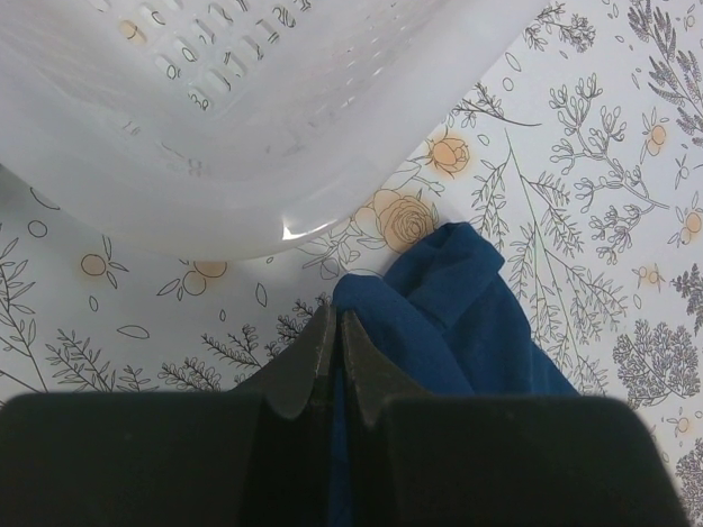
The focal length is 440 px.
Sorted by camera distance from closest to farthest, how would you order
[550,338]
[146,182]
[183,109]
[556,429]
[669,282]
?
[556,429] → [146,182] → [183,109] → [550,338] → [669,282]

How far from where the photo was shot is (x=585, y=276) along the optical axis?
237 mm

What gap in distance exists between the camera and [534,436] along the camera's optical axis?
3.2 centimetres

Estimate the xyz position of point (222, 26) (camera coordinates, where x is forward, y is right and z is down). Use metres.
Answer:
(0.168, -0.050, -0.092)

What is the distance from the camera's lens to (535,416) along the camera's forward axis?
33 mm

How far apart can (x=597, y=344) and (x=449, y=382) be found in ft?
0.415

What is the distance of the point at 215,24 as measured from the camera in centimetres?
16.7

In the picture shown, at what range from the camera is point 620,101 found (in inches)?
9.38

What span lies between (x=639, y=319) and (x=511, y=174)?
0.118 m

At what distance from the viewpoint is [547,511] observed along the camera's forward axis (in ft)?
0.094

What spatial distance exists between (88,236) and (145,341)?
45mm

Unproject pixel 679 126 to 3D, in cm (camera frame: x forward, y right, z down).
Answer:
(25.3, 18.6, -7.8)

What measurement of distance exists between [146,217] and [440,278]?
137 mm

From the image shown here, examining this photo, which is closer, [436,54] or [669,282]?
[436,54]

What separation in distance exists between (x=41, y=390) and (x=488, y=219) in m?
0.202

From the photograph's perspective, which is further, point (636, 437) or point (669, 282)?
point (669, 282)

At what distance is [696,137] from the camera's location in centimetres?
25.8

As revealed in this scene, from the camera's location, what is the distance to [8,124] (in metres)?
0.064

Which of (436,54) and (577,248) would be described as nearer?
(436,54)

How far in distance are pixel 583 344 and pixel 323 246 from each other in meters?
0.155

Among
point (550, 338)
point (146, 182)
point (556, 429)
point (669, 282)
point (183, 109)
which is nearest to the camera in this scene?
point (556, 429)

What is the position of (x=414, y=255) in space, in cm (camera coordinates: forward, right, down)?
(19.9, 2.8, -0.4)

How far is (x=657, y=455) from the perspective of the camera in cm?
3.2
